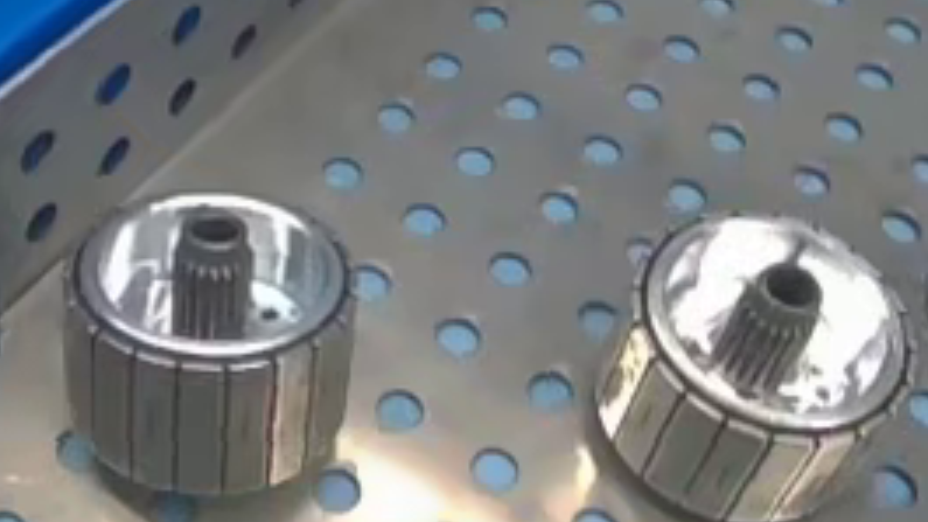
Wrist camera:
Question: Does a 0.07 m opening suffice to grasp the metal roller near [211, 303] across its width?
Answer: yep

Question: Need depth of the metal roller near [211, 303] from the camera.
Answer: 0.171 m

